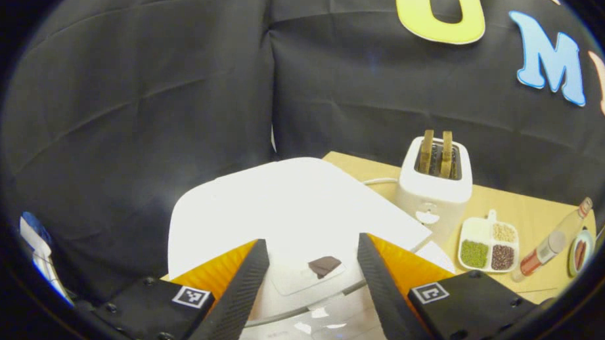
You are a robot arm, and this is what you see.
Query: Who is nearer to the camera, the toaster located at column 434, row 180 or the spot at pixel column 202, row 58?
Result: The toaster located at column 434, row 180, by the look of it.
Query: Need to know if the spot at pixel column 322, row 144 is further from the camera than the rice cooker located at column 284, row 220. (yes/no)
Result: Yes
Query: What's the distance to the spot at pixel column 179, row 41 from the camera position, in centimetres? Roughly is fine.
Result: Around 49 cm.
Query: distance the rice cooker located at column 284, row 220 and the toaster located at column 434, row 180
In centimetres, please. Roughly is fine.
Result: My estimate is 27 cm.
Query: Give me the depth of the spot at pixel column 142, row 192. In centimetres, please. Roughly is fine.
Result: It's 59 cm away.
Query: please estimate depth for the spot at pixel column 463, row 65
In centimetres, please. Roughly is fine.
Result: About 41 cm.
